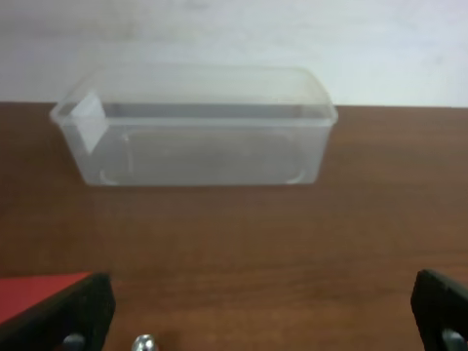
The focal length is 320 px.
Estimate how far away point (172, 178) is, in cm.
39.8
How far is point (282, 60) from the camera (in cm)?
57.9
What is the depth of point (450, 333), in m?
0.080
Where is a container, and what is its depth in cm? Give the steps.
Position in the image: (168, 125)
Endpoints: (58, 125), (331, 125)
Span in the image = 331 − 58 = 273 px
Physical span ≈ 29.0 cm
Distance from the camera = focal length × physical span / span in the image = 320 × 29.0 / 273 = 34.0 cm
